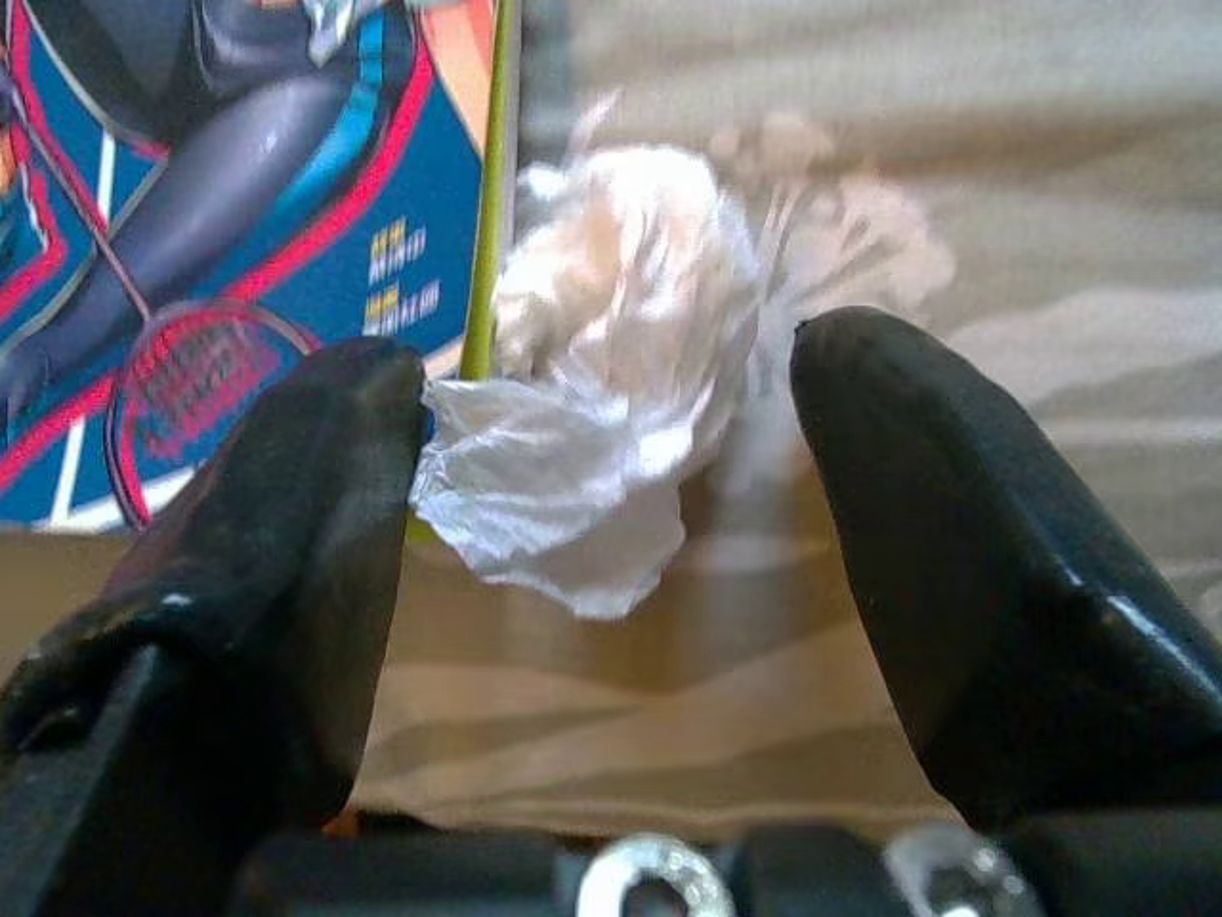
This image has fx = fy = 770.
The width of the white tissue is 1.3 inches.
